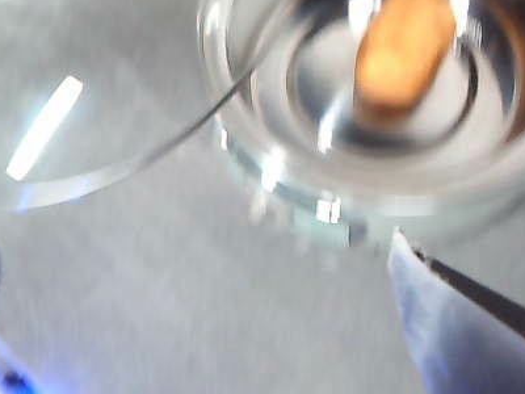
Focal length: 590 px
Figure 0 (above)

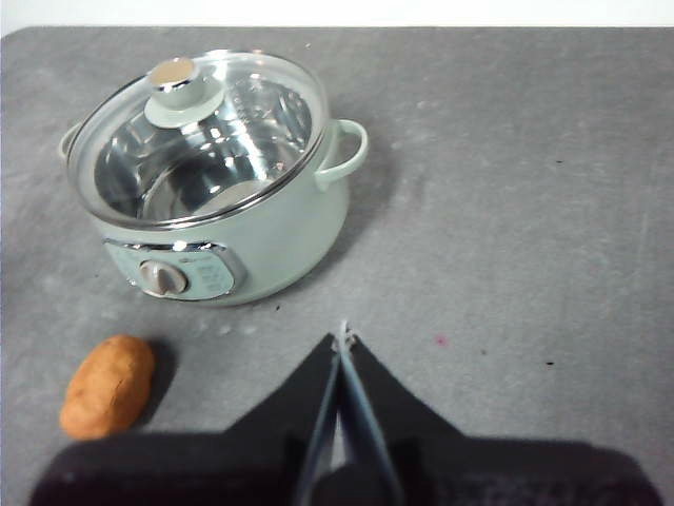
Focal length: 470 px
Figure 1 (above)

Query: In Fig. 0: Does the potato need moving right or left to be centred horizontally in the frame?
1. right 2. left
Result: 2. left
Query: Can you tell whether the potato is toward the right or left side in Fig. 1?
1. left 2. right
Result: 1. left
